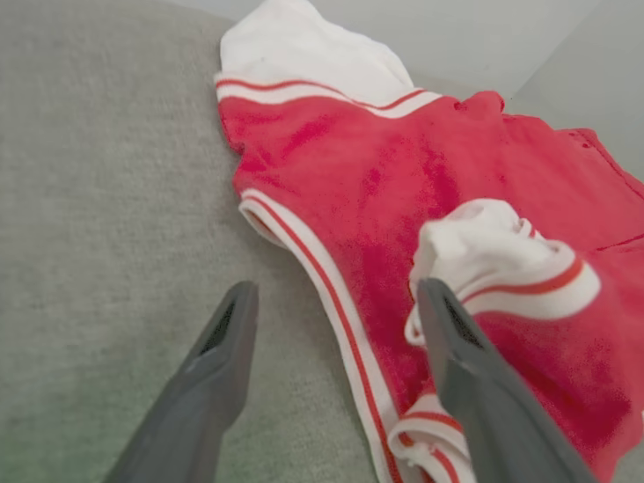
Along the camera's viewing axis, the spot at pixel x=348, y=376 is 16.1 cm out.
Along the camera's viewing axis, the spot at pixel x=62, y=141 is 18.4 cm out.
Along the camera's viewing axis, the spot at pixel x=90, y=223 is 16.5 cm out.
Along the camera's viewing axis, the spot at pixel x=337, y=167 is 19.8 cm out.
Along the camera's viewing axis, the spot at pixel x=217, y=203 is 19.5 cm out.
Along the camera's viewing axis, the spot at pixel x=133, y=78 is 22.7 cm out.
